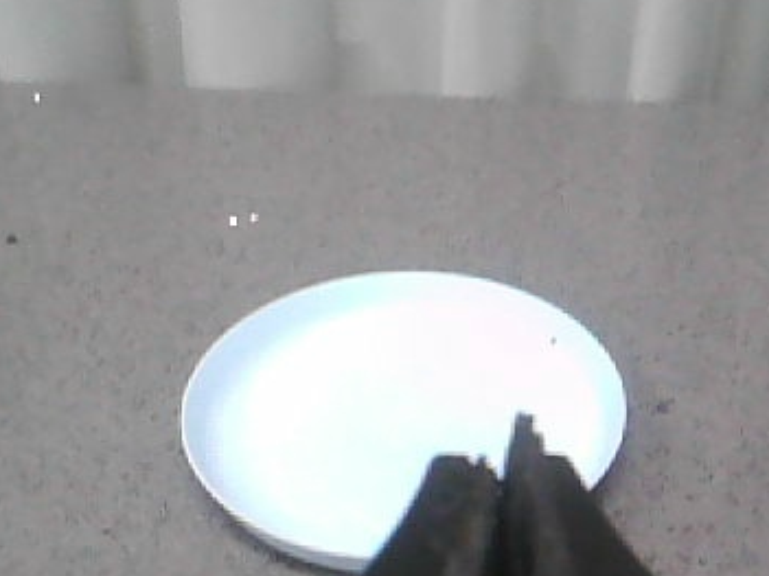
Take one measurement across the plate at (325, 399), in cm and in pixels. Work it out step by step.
Real size ~ 18.4 cm
Edge pixels: (196, 475), (593, 336)
Apparent size = sqrt((593 - 196)**2 + (475 - 336)**2) = 421 px
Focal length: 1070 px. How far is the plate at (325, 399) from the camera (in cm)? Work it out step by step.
Distance from the camera = focal length * real size / apparent size = 1070 * 18.4 / 421 = 46.8 cm
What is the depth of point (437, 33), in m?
0.748
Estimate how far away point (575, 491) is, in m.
0.110
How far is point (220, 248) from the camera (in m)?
0.585
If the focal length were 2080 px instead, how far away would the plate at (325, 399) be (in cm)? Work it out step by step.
Distance from the camera = focal length * real size / apparent size = 2080 * 18.4 / 421 = 90.9 cm
